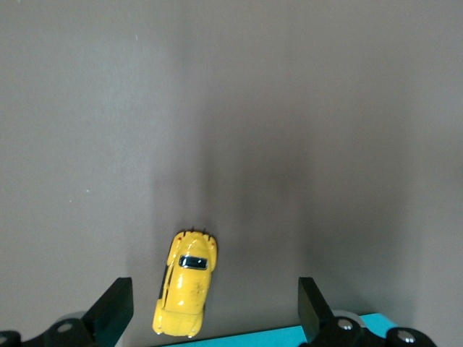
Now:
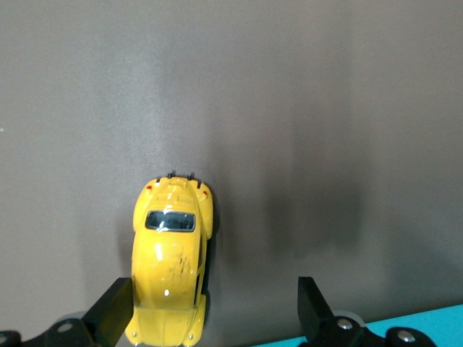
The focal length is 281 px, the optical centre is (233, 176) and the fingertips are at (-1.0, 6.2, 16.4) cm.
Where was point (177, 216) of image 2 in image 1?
[197, 259]
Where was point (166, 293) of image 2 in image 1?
[185, 305]
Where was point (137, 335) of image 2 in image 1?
[161, 327]
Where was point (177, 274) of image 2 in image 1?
[195, 294]
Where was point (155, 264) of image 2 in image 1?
[182, 287]
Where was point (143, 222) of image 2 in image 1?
[177, 261]
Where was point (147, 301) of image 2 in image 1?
[173, 309]
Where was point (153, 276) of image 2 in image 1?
[180, 294]
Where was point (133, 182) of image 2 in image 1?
[167, 231]
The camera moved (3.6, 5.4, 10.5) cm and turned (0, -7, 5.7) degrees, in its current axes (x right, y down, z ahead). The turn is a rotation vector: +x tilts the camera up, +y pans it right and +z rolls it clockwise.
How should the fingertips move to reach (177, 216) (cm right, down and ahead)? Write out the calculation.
In image 1: (197, 259)
Lens distortion: small
With the camera's turn undone = (197, 259) rotated by (0, 7, -5.7) degrees = (240, 260)
Shift in x = 240 − 177 = 63 px
Pixels from centre = 240 − 233 = 7 px
Depth = (focal length × move right − pixels from centre × move ahead) ÷ shift = (281 × 3.6 − 7 × 10.5) ÷ 63 = (1011.6 − 73.5) ÷ 63 = 938.1 ÷ 63 = 14.9 cm
Right of the camera = (x − centre x) × depth ÷ focal length = (177 − 233) × 14.9 ÷ 281 = -3.0 cm
Down from the camera = (y − centre y) × depth ÷ focal length = (216 − 176) × 14.9 ÷ 281 = 2.1 cm
Offset = (right, down, depth) − fingertips = (-3.0, 2.1, 14.9) − (-1.0, 6.2, 16.4) = (-2.0, -4.1, -1.5) cm
If I closed now, would that point be between the fingertips? no
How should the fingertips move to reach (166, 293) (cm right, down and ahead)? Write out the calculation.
In image 1: (185, 305)
Lens distortion: small
With the camera's turn undone = (185, 305) rotated by (0, 7, -5.7) degrees = (233, 306)
Shift in x = 233 − 166 = 67 px
Pixels from centre = 233 − 233 = 0 px
Depth = (focal length × move right − pixels from centre × move ahead) ÷ shift = (281 × 3.6 − 0 × 10.5) ÷ 67 = (1011.6 − 0) ÷ 67 = 1011.6 ÷ 67 = 15.1 cm
Right of the camera = (x − centre x) × depth ÷ focal length = (166 − 233) × 15.1 ÷ 281 = -3.6 cm
Down from the camera = (y − centre y) × depth ÷ focal length = (293 − 176) × 15.1 ÷ 281 = 6.3 cm
Offset = (right, down, depth) − fingertips = (-3.6, 6.3, 15.1) − (-1.0, 6.2, 16.4) = (-2.6, 0.1, -1.3) cm
If I closed now, would that point be between the fingertips? maybe
